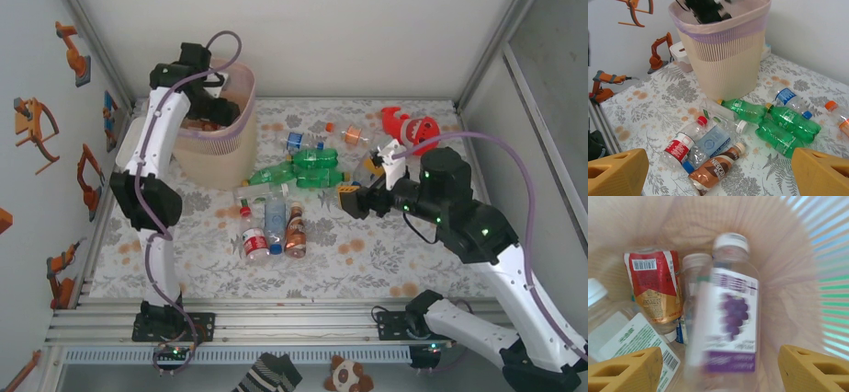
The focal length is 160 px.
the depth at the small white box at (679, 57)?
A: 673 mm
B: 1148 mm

A

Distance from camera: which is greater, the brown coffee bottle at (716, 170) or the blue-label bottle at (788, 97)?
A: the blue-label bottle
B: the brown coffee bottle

A

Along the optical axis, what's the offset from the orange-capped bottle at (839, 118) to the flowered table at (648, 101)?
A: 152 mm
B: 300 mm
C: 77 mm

A

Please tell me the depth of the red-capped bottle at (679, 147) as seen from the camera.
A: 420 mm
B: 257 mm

A

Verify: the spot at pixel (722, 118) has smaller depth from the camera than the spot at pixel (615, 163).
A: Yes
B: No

B

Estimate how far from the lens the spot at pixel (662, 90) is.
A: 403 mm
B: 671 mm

B

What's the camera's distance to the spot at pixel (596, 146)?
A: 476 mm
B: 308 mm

A

